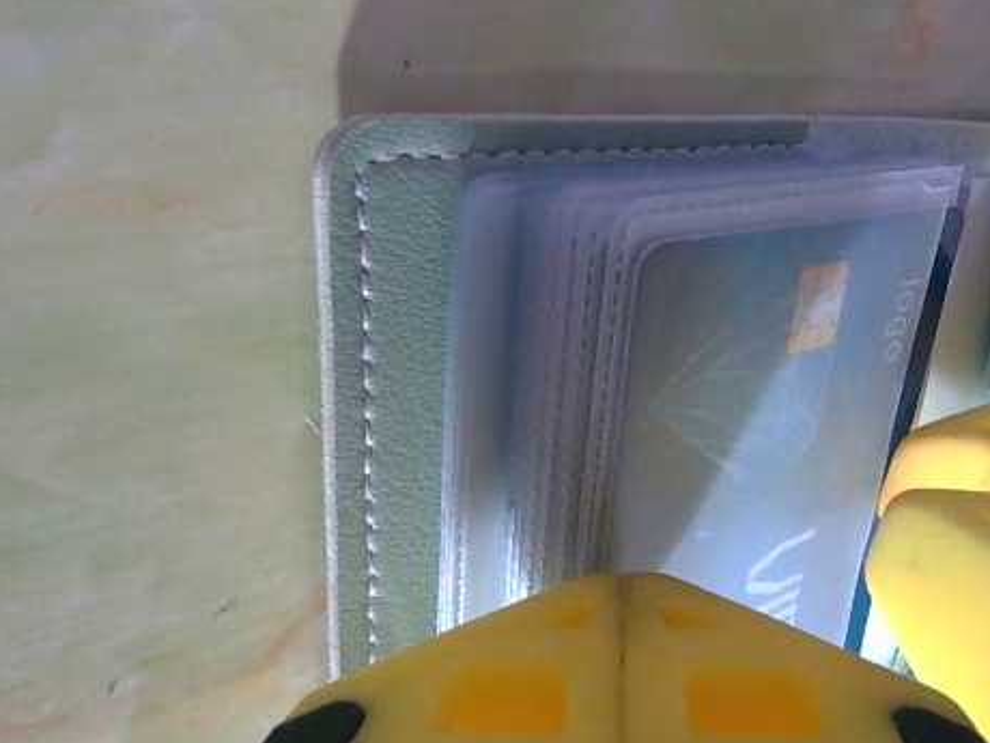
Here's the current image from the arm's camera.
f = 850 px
Relative to my gripper, is the blue-teal credit card on the left or the right? I'd say right.
From the tips of the fingers, how far forward along the approach axis is the blue-teal credit card? Approx. 1.2 cm.
